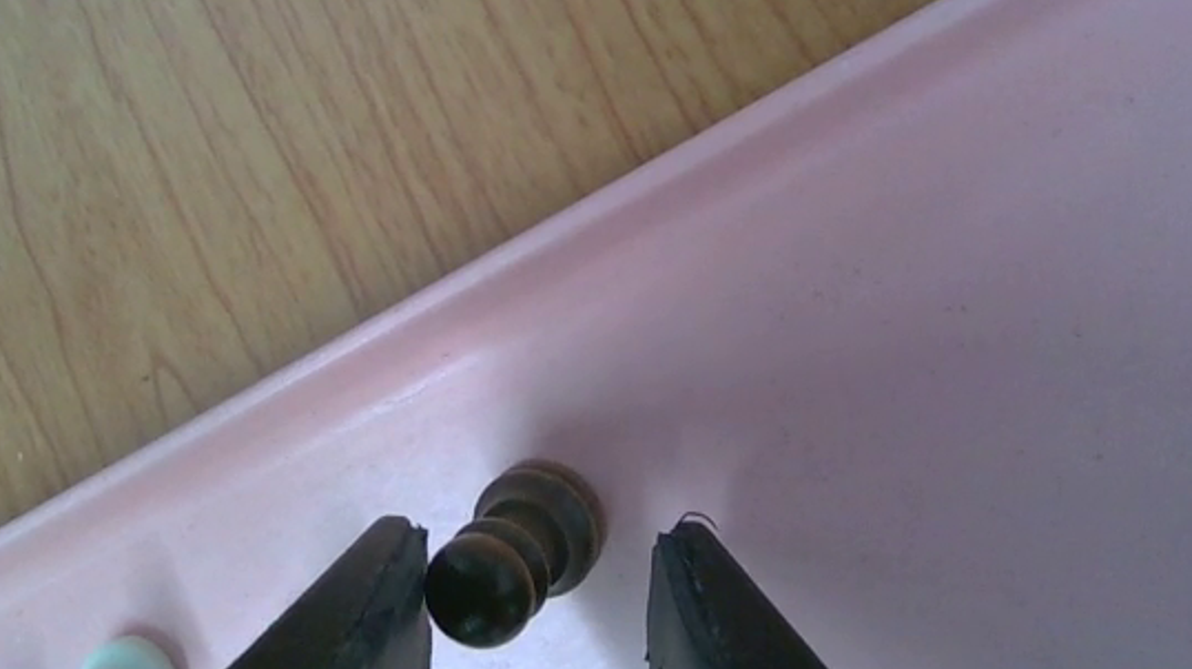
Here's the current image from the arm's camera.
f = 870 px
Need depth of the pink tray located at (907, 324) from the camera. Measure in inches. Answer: Looks like 3.8 inches.
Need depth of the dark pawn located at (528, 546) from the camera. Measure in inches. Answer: Looks like 3.5 inches.
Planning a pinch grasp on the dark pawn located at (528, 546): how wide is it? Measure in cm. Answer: 1.1 centimeters wide.
